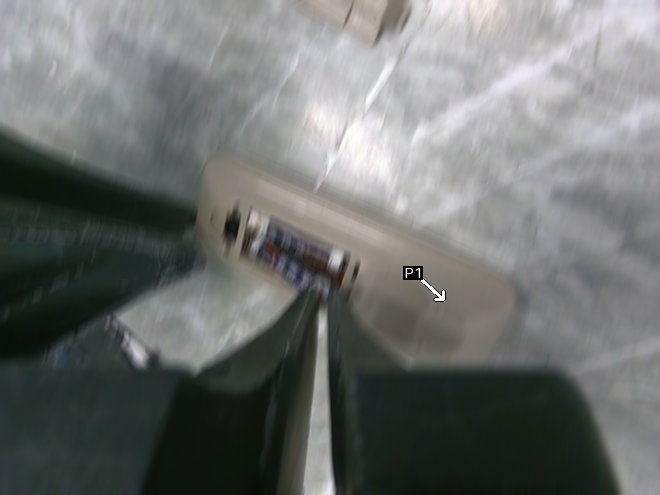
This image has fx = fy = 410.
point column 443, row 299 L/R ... Right.
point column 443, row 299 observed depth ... 6 inches.
